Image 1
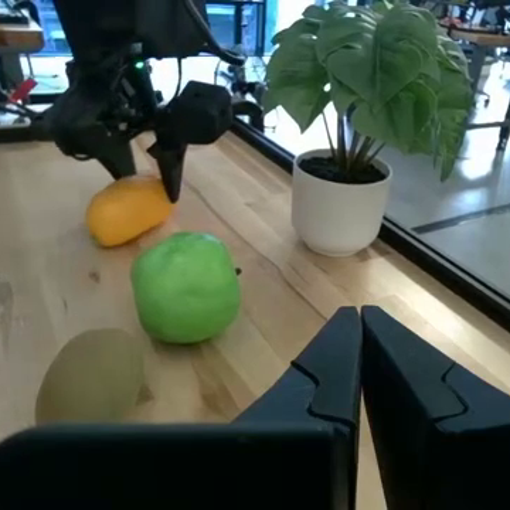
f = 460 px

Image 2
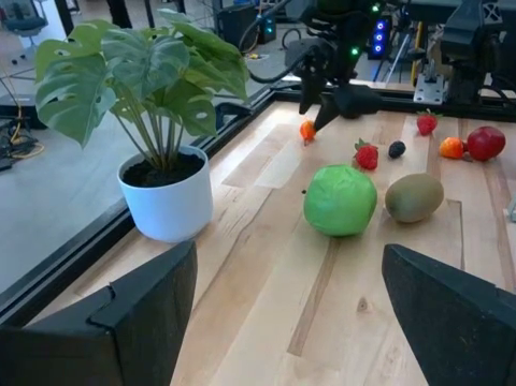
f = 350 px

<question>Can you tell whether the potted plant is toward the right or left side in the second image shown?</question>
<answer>left</answer>
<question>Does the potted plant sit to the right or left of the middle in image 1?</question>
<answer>right</answer>
